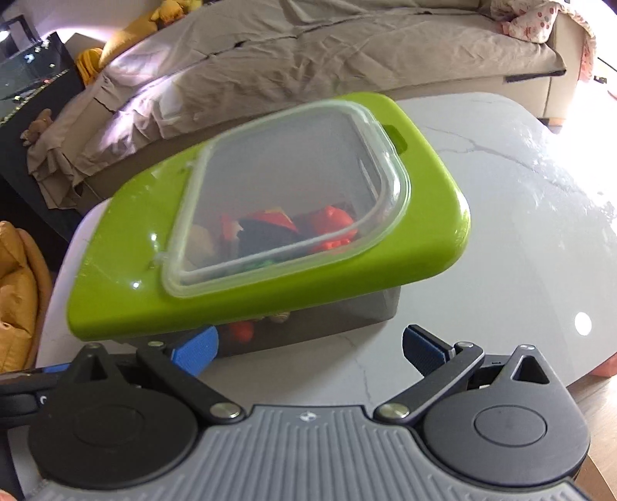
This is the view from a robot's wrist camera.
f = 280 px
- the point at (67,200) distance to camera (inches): 41.2
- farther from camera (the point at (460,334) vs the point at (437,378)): point at (460,334)
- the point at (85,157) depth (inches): 36.2
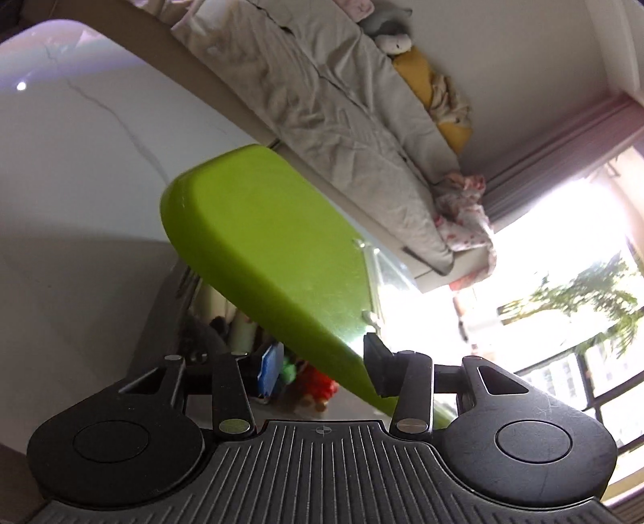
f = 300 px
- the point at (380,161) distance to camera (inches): 44.0
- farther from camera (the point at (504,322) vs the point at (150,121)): point at (504,322)
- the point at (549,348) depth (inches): 87.9
